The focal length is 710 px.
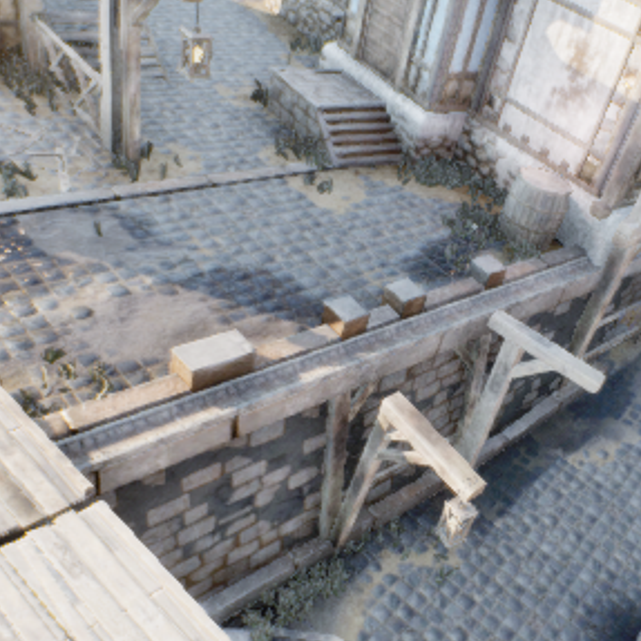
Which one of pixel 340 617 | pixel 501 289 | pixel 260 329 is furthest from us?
pixel 501 289

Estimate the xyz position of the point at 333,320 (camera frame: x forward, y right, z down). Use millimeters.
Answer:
(8828, 218, 29)

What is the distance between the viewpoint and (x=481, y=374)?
425 inches

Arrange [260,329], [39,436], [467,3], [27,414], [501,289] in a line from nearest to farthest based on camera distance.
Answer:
[39,436] < [27,414] < [260,329] < [501,289] < [467,3]

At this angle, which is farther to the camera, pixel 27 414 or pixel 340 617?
pixel 340 617

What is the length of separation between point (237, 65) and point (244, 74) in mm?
452

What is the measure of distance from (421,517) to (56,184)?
7074 millimetres

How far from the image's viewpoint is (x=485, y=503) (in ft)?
37.5

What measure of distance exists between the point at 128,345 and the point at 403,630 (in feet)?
17.0

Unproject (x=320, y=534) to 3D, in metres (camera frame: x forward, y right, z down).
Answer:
(10.05, 0.05, 3.05)

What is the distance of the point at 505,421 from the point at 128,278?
6688mm

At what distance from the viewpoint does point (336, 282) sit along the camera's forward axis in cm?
1000

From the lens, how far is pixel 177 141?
490 inches

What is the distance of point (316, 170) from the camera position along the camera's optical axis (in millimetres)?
12509

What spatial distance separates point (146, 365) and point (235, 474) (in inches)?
62.9

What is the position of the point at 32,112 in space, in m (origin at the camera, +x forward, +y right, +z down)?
(12.15, -4.19, -3.07)

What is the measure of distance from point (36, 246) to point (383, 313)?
4.22 meters

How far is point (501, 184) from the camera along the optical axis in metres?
13.0

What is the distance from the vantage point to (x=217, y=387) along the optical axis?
25.9 ft

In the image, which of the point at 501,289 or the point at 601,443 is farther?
the point at 601,443

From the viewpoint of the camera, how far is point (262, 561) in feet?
31.3

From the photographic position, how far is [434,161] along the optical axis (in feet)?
44.0
